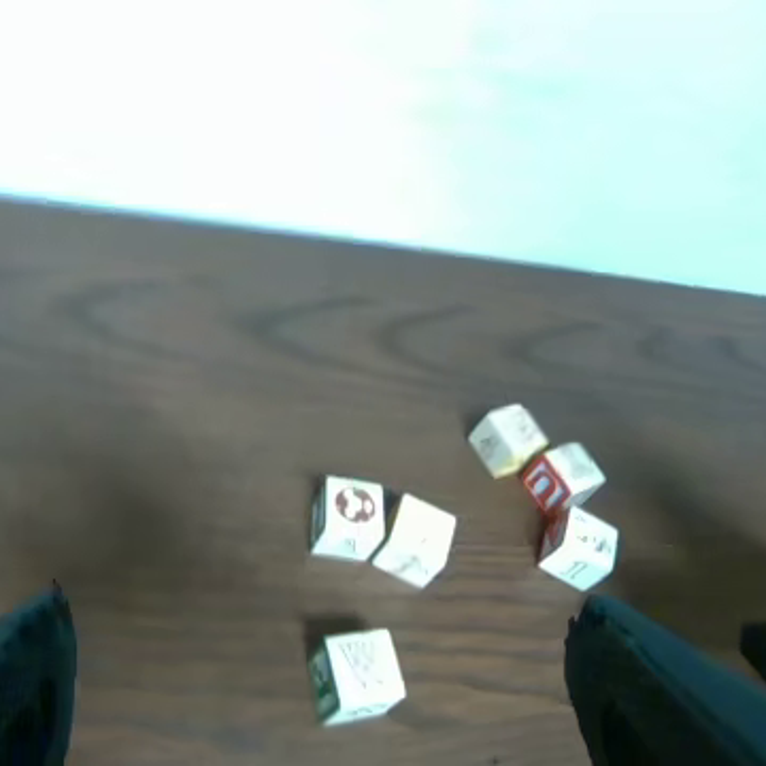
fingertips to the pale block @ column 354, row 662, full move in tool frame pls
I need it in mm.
13 mm right / 163 mm down / 141 mm forward
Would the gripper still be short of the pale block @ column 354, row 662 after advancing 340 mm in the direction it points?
no
